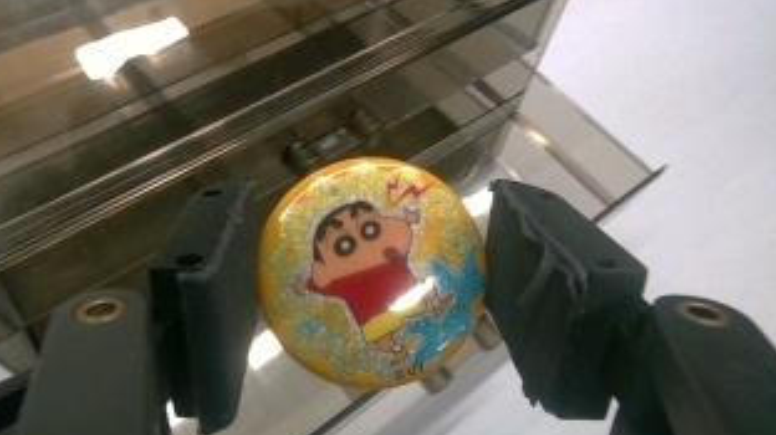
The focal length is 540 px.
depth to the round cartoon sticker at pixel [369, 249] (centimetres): 9.3
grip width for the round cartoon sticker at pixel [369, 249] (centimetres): 4.0
